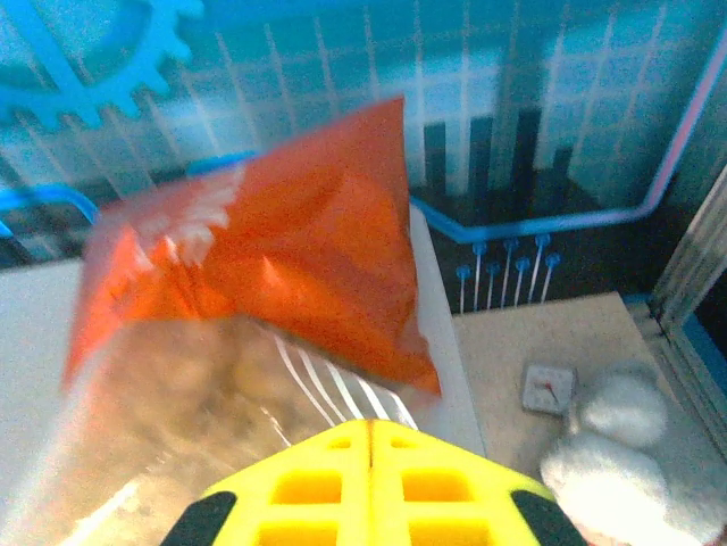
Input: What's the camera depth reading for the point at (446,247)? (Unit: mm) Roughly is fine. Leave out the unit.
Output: 520
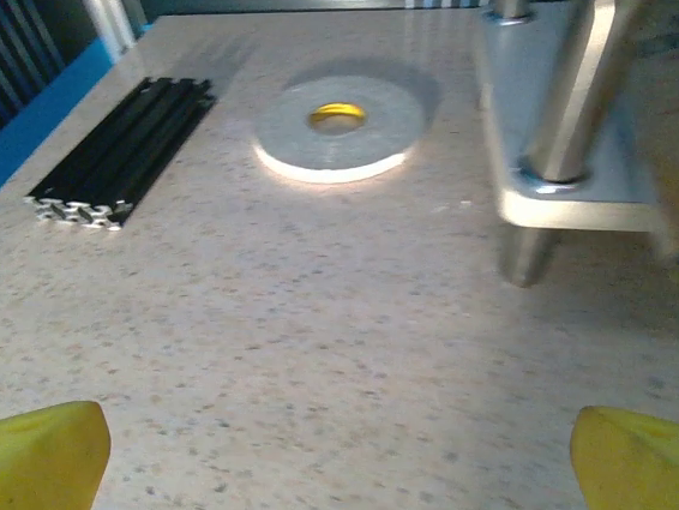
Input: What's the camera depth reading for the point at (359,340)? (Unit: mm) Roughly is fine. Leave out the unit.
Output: 222
